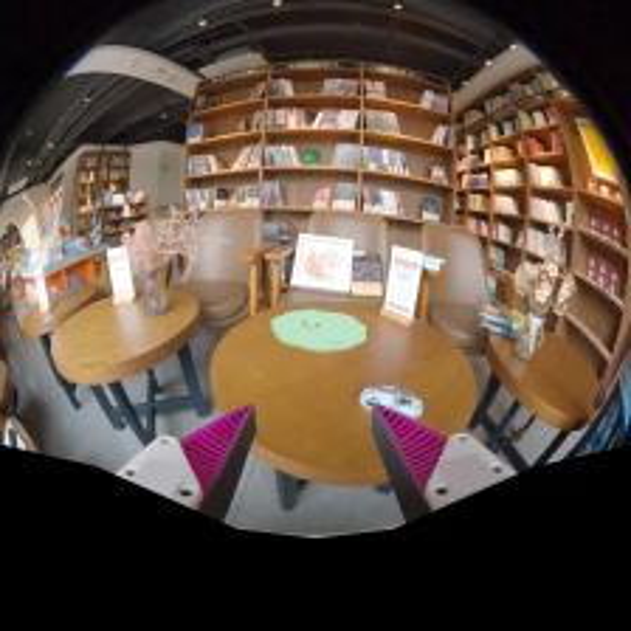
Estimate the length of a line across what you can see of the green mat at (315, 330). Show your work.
True span ≈ 23.8 cm
Endpoints: (274, 330), (364, 330)
Apparent span = 364 − 274 = 90 px
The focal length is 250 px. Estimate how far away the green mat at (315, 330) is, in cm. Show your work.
Depth = focal length × true span ÷ apparent span = 250 × 23.8 ÷ 90 = 66.1 cm
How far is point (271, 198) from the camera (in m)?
2.093
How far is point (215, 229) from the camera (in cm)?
134.9
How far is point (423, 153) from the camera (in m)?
1.879
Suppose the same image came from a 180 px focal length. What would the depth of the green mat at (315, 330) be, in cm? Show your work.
Depth = focal length × true span ÷ apparent span = 180 × 23.8 ÷ 90 = 47.6 cm
